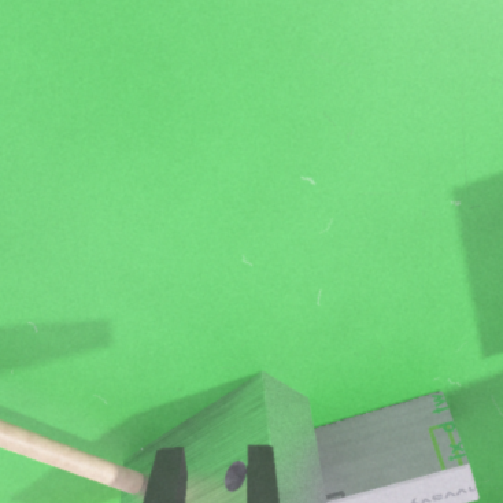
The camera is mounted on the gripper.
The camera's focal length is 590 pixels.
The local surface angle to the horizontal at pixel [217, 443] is 90 deg.
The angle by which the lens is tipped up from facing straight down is 41 deg.
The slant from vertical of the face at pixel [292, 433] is 0 deg.
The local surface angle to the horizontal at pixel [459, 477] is 1 deg.
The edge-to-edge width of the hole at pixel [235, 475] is 0.9 cm.
